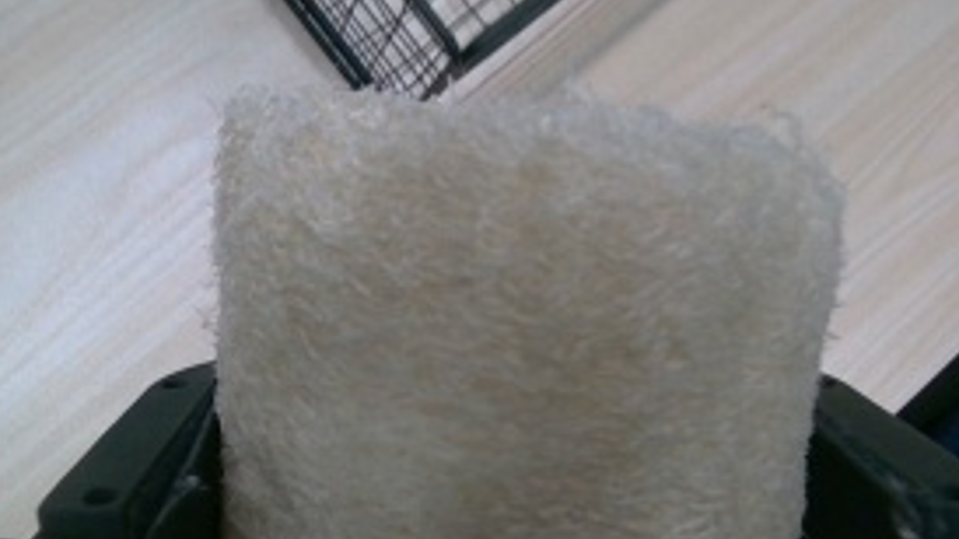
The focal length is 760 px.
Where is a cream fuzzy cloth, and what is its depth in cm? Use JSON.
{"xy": [526, 274], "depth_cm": 6.3}
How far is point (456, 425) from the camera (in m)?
0.066
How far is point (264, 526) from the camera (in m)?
0.073
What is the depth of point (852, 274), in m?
0.294
